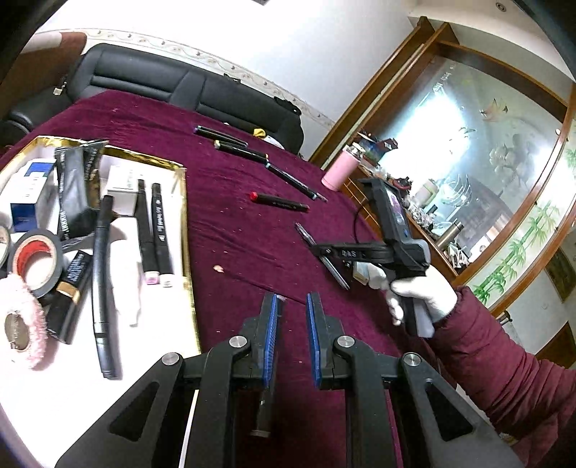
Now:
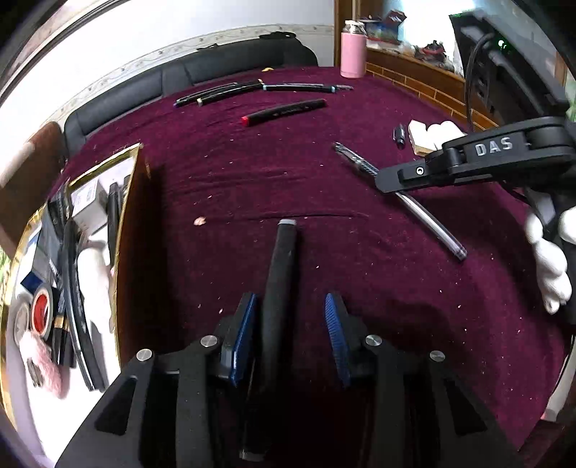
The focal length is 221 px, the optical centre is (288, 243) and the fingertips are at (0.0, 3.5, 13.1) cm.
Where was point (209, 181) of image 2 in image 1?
[223, 237]
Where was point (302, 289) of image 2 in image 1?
[283, 344]
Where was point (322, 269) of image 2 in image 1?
[291, 332]
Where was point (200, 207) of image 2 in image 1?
[217, 257]
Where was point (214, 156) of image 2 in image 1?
[227, 215]
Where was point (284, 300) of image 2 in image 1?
[274, 347]
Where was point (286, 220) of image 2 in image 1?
[275, 294]
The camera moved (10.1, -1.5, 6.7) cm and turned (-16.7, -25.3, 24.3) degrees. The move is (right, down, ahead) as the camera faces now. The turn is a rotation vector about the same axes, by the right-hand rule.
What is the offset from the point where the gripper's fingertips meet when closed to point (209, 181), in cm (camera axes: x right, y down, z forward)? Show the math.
Match in image 1: (223, 237)
Lens distortion: small
Without the rotation = (223, 237) rotated by (16.7, 25.3, -24.3) degrees = (309, 180)
Disparity in x = 309 - 209 = 100 px
Pixels from centre = 309 - 288 = 21 px
Depth = (focal length · move right - pixels from centre · move ahead) / disparity = (221 · 10.1 - 21 · 6.7) / 100 = (2232.1 - 140.7) / 100 = 2091.4 / 100 = 20.9 cm
Right of the camera ≈ -8.1 cm
Down from the camera ≈ -6.3 cm
From the fingertips = (right, down, depth) - fingertips = (-8.1, -6.3, 20.9) - (0.0, 3.5, 13.1) = (-8.1, -9.8, 7.8) cm
Would closing now pinch that exact spot? no
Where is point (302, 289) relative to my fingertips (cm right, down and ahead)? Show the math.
Match in image 1: (283, 344)
Lens distortion: small
Without the rotation = (283, 344) rotated by (16.7, 25.3, -24.3) degrees = (412, 254)
Disparity in x = 412 - 302 = 110 px
Pixels from centre = 412 - 288 = 124 px
Depth = (focal length · move right - pixels from centre · move ahead) / disparity = (221 · 10.1 - 124 · 6.7) / 110 = (2232.1 - 830.8) / 110 = 1401.3 / 110 = 12.7 cm
Right of the camera = (x - centre x) · depth / focal length = (302 - 288) · 12.7 / 221 = 0.8 cm
Down from the camera = (y - centre y) · depth / focal length = (289 - 243) · 12.7 / 221 = 2.6 cm
From the fingertips = (right, down, depth) - fingertips = (0.8, 2.6, 12.7) - (0.0, 3.5, 13.1) = (0.8, -0.9, -0.4) cm
Would closing now pinch that exact spot? yes
